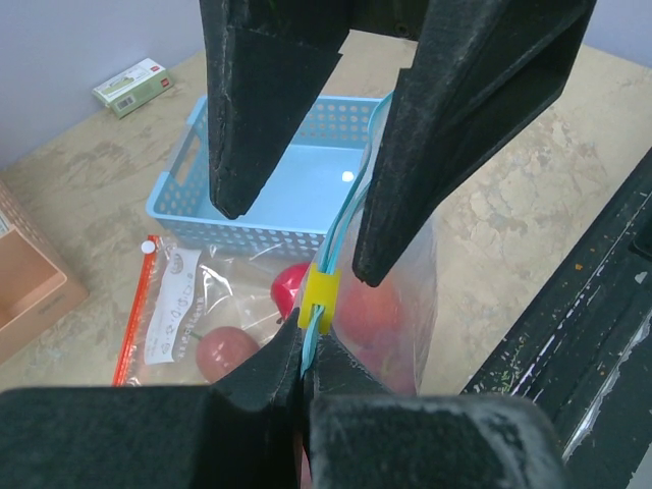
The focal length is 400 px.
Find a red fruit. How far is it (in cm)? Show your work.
Position in the image: (225, 348)
Endpoints: (199, 368), (245, 332)
Apparent span = √((245 - 199)² + (368 - 332)²) = 58 px
Actual span ≈ 5.5 cm
Depth = focal length · actual span / apparent span = 400 · 5.5 / 58 = 37.9 cm
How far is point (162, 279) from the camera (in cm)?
45.0
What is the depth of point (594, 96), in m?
0.592
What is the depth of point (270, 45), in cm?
10.1
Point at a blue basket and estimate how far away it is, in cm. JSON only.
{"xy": [313, 155], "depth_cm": 56.8}
